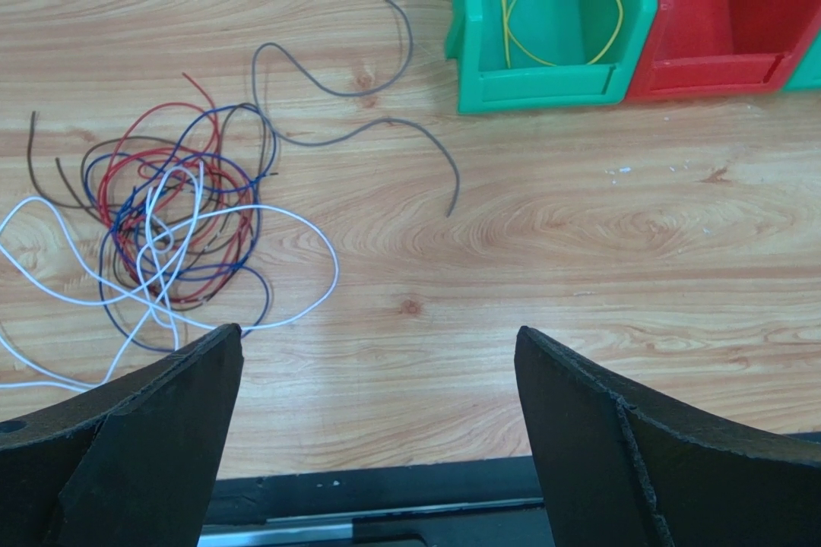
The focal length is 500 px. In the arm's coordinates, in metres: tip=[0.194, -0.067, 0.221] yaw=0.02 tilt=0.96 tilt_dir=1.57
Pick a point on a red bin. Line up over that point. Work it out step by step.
Red bin: at (727, 63)
Going straight down, the gripper lands at: (368, 327)
Error right in the picture ~ 0.247 m
Error up in the picture ~ 0.187 m
Picture right, in the arm's axes = (cos(yaw), sin(yaw)) = (cos(0.02), sin(0.02)) = (1.000, 0.020)
Picture up, in the arm's axes = (-sin(yaw), cos(yaw)) = (-0.020, 1.000)
Move = error right * picture right + error up * picture up = 0.247 * (1.000, 0.020) + 0.187 * (-0.020, 1.000) = (0.243, 0.192) m
Goal = tip + move = (0.194, -0.067) + (0.243, 0.192) = (0.437, 0.125) m
Length of the move = sqrt(0.243**2 + 0.192**2) = 0.310 m
Lined up before moving (within 0.02 m)? 0.310 >= 0.02, so no
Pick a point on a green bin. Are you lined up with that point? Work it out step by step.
Green bin: at (565, 29)
Going straight down, the gripper lands at: (368, 327)
Error right in the picture ~ 0.150 m
Error up in the picture ~ 0.233 m
Picture right, in the arm's axes = (cos(yaw), sin(yaw)) = (cos(0.02), sin(0.02)) = (1.000, 0.020)
Picture up, in the arm's axes = (-sin(yaw), cos(yaw)) = (-0.020, 1.000)
Move = error right * picture right + error up * picture up = 0.150 * (1.000, 0.020) + 0.233 * (-0.020, 1.000) = (0.145, 0.236) m
Goal = tip + move = (0.194, -0.067) + (0.145, 0.236) = (0.339, 0.169) m
Length of the move = sqrt(0.145**2 + 0.236**2) = 0.277 m
Lined up (within 0.02 m)? 0.277 >= 0.02, so no
